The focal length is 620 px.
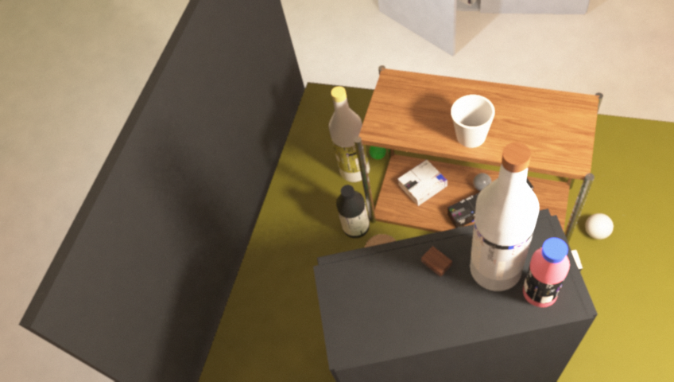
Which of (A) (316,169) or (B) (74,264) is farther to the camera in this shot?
(A) (316,169)

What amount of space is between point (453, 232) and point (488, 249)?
16.1cm

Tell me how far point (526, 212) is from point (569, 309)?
0.738 ft

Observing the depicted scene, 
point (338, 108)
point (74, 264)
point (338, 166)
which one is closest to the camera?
point (74, 264)

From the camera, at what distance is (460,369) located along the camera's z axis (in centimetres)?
98.9

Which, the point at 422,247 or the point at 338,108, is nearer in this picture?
the point at 422,247

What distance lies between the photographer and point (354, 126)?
1.397 meters

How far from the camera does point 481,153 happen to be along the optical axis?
115.9cm

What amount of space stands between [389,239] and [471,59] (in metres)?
1.397

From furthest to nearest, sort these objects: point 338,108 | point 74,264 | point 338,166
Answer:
point 338,166 → point 338,108 → point 74,264

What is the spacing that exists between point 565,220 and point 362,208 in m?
0.470

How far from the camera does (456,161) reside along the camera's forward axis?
1.551m

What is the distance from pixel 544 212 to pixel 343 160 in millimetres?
609

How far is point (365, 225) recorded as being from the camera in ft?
4.753

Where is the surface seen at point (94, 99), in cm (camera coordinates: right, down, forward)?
(-105.3, -39.5, 269.2)

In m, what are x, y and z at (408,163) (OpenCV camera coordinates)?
(0.178, -0.068, 1.551)

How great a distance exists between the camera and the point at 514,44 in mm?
2518

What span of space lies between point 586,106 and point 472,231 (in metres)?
0.404

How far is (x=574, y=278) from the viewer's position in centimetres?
90.9

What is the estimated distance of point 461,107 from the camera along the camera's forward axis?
1.152 m

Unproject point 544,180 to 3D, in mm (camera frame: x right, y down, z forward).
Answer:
(493, -25, 1472)

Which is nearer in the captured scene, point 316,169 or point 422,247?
point 422,247

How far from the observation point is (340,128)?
4.568 ft
